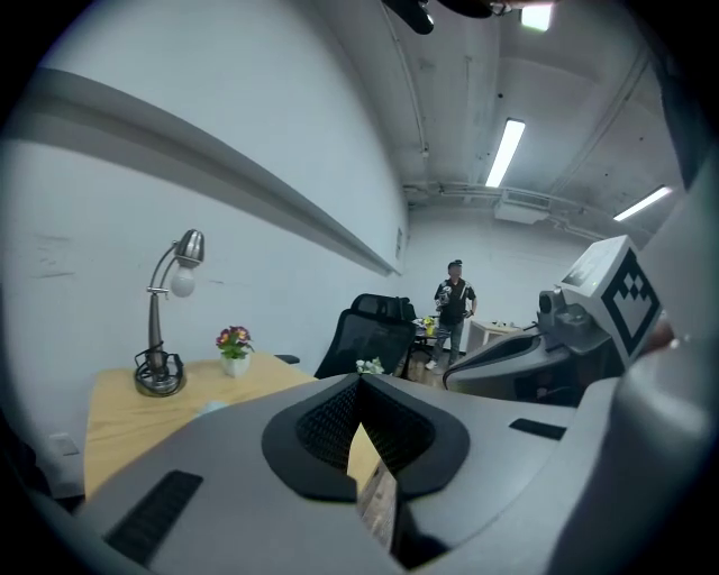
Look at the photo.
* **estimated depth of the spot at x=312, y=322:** 1.263 meters
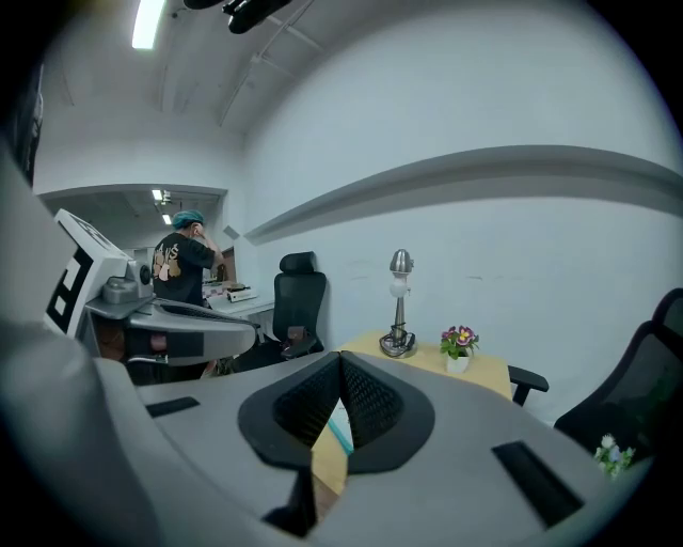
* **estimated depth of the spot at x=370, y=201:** 0.895 meters
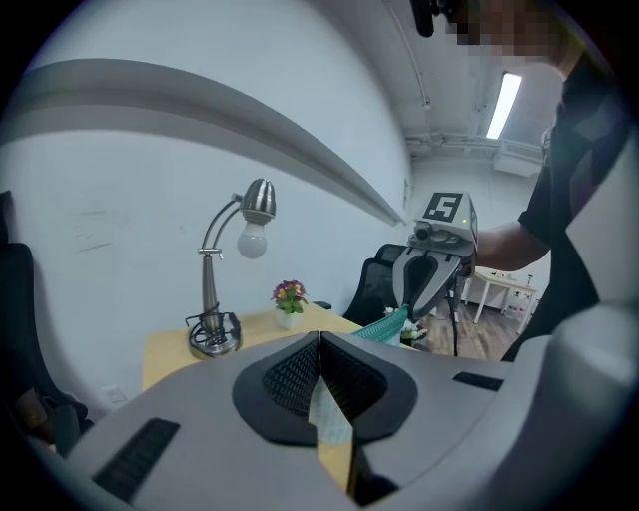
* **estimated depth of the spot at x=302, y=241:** 0.886 meters
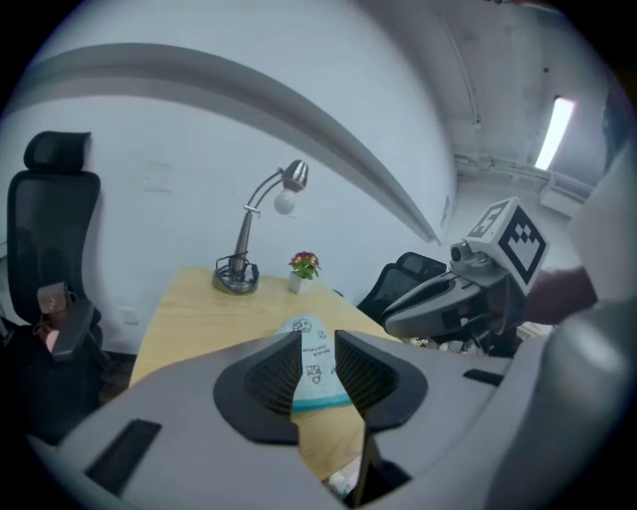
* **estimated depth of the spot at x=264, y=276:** 0.599 meters
